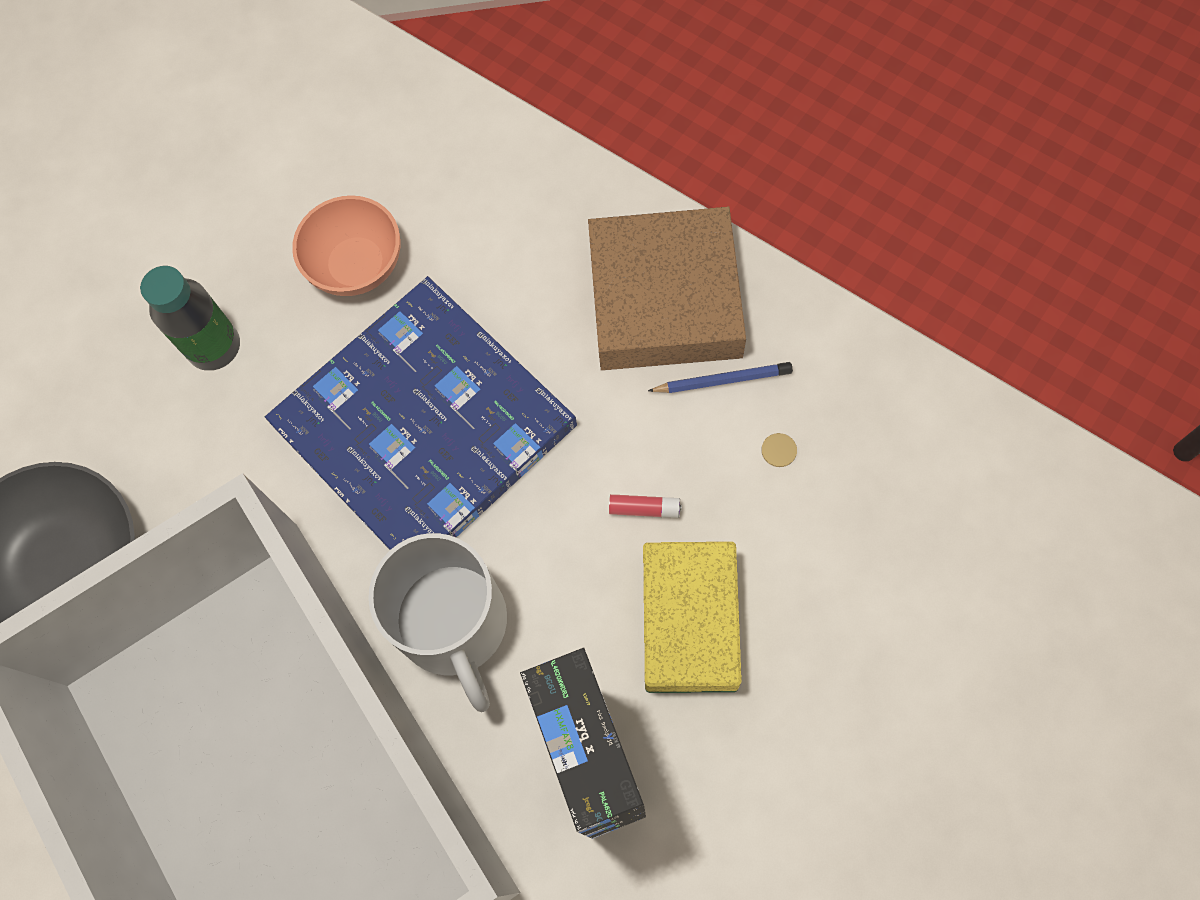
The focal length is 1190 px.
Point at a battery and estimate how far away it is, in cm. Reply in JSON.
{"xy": [644, 506], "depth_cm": 83.9}
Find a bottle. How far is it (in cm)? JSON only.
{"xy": [190, 318], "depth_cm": 83.4}
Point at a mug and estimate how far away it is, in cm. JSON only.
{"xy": [440, 608], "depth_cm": 83.1}
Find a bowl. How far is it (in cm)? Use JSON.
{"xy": [55, 529], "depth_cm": 86.2}
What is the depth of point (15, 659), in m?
0.746
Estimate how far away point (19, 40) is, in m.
1.013
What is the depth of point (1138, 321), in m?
1.635
